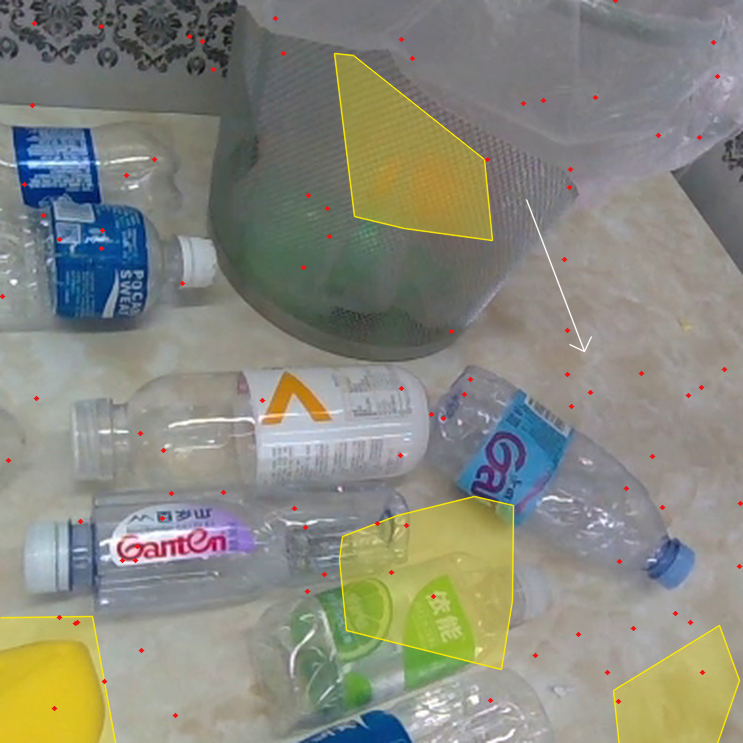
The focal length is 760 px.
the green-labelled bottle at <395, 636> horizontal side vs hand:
Left
